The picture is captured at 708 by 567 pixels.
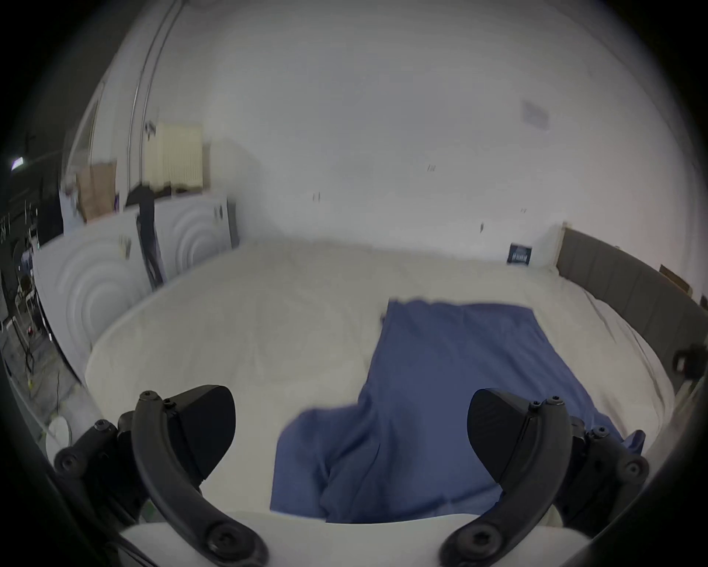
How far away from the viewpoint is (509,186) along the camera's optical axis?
901mm

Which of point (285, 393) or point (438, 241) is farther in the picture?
point (438, 241)

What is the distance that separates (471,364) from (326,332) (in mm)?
323

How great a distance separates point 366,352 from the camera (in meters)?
0.412

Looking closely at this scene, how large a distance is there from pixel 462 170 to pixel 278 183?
1.081 metres

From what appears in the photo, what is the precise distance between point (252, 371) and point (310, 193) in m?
1.071

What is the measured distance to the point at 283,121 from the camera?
38.46 inches

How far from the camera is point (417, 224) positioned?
3.659ft

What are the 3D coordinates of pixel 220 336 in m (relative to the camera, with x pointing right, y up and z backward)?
(-0.317, -0.123, -0.423)

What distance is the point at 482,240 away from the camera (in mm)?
1070

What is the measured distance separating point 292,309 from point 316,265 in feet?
1.047

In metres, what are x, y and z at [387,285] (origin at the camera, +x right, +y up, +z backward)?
(0.110, -0.003, -0.689)

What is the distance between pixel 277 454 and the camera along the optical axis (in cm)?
21.9

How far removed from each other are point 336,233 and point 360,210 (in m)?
0.200

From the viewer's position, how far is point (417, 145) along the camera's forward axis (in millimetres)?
932

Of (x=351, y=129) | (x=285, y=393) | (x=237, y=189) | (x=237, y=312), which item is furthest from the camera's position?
(x=237, y=189)

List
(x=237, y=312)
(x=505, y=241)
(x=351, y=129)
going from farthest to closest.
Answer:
1. (x=505, y=241)
2. (x=351, y=129)
3. (x=237, y=312)

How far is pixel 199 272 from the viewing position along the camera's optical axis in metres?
0.729

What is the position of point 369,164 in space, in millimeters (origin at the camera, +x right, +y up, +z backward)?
(84, 656, -1027)

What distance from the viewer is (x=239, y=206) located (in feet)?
4.164

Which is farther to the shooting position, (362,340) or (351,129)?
(351,129)

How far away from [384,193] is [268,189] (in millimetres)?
731
